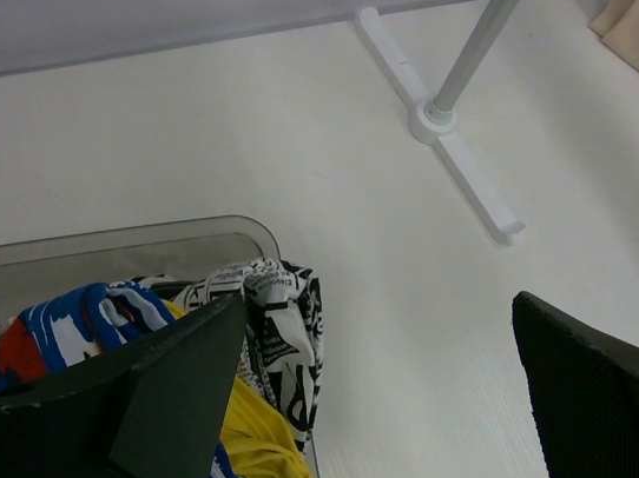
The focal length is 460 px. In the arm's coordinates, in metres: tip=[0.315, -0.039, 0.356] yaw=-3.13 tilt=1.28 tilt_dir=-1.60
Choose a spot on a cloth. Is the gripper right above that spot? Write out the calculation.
Cloth: at (256, 436)
Spot straight below the gripper: (328, 397)
Error right in the picture: about -0.057 m
Error up in the picture: about -0.037 m
Picture right, in the arm's axes = (cos(yaw), sin(yaw)) = (cos(-3.13), sin(-3.13)) = (-1.000, -0.012)
Picture up, in the arm's axes = (-sin(yaw), cos(yaw)) = (0.012, -1.000)
Move = error right * picture right + error up * picture up = -0.057 * (-1.000, -0.012) + (-0.037) * (0.012, -1.000) = (0.057, 0.038) m
Target = tip + move = (0.315, -0.039) + (0.057, 0.038) = (0.372, -0.001) m
Distance to move = sqrt(0.057^2 + 0.038^2) = 0.069 m
Lined up (within 0.02 m)? 0.069 >= 0.02, so no
